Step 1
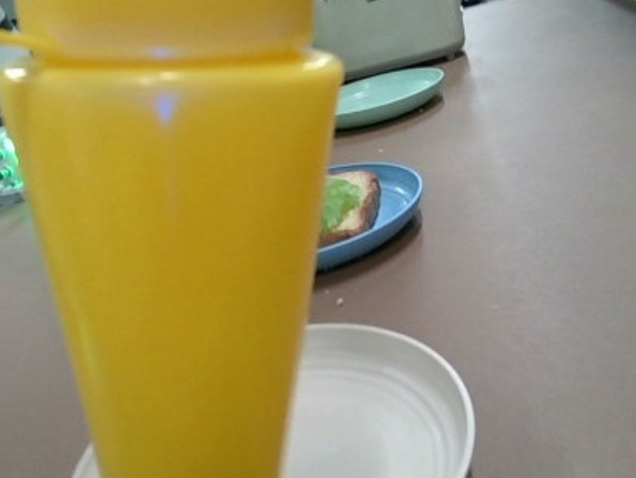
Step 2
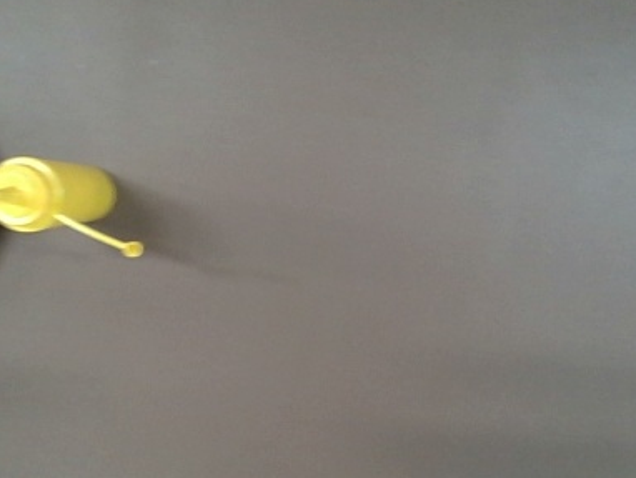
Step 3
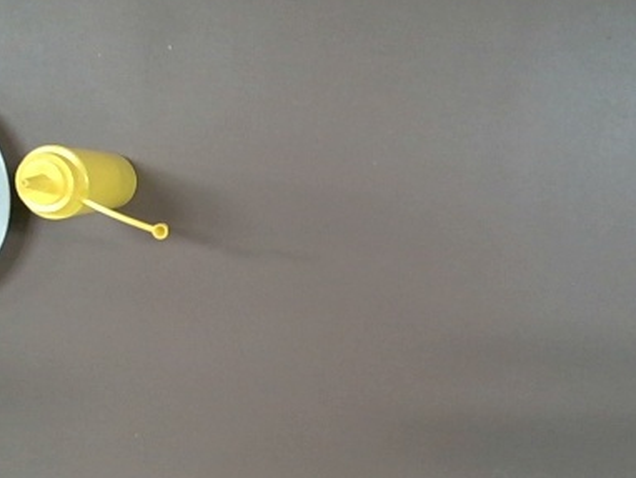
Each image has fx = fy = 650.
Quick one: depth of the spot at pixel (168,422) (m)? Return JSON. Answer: {"estimate_m": 0.575}
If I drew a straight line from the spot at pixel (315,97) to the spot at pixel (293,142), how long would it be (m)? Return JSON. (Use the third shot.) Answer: {"estimate_m": 0.040}
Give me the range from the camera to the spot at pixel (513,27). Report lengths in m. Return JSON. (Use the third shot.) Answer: {"estimate_m": 0.546}
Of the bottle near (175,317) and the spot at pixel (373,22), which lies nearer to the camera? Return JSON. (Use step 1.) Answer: {"estimate": "bottle near (175,317)"}
